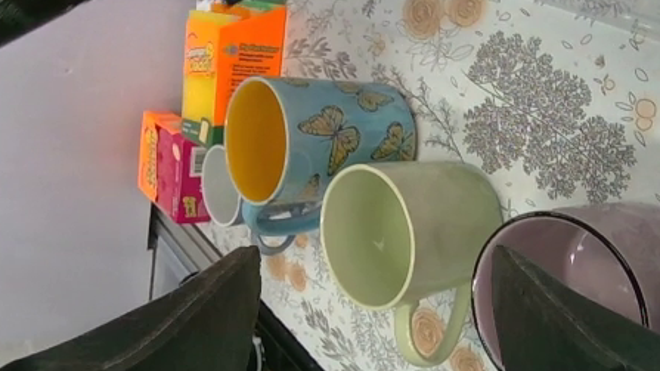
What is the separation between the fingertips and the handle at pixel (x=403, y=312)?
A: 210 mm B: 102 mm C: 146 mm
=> A
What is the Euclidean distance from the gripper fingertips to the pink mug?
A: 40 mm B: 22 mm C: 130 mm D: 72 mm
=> C
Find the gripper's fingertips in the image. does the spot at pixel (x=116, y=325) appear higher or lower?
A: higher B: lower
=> B
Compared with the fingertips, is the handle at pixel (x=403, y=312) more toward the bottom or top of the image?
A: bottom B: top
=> A
